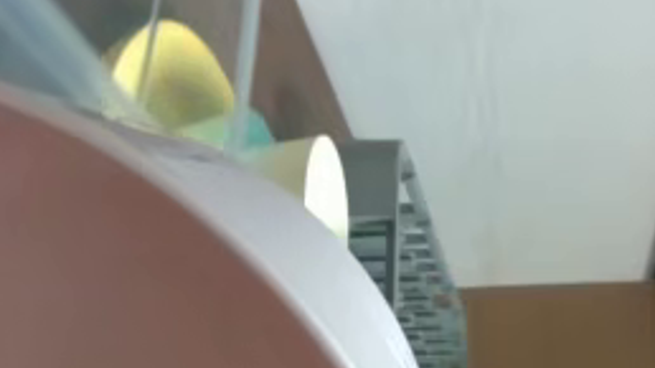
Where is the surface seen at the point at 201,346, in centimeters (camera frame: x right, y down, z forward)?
(-1.9, 2.5, 12.8)

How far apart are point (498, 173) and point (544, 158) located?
6.1 centimetres

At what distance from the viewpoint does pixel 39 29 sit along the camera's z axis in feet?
1.03

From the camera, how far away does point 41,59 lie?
0.31 metres

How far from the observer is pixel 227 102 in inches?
19.16

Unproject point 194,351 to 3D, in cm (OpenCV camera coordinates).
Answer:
(-2.0, 2.6, 12.9)

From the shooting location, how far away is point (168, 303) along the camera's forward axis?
12.7 centimetres

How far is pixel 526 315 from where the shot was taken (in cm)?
121.9

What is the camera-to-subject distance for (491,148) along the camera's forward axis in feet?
2.99

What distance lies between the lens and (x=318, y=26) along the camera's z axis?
75.0 centimetres

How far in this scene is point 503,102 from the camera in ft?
2.73

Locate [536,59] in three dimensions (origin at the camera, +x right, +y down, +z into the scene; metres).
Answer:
(0.198, -0.117, 0.775)

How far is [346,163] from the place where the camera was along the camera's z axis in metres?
0.61
